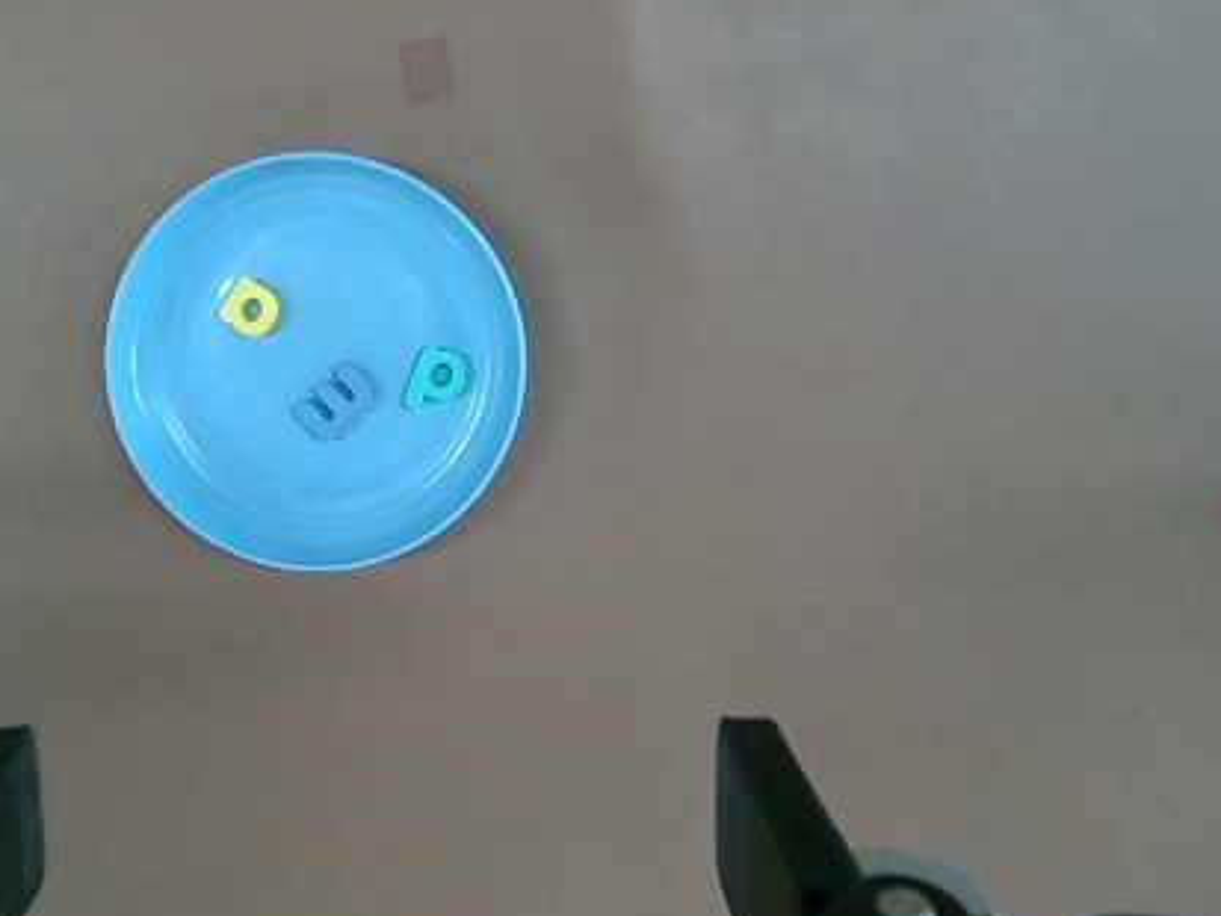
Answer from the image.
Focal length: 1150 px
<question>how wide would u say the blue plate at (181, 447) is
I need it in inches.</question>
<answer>7.8 inches</answer>
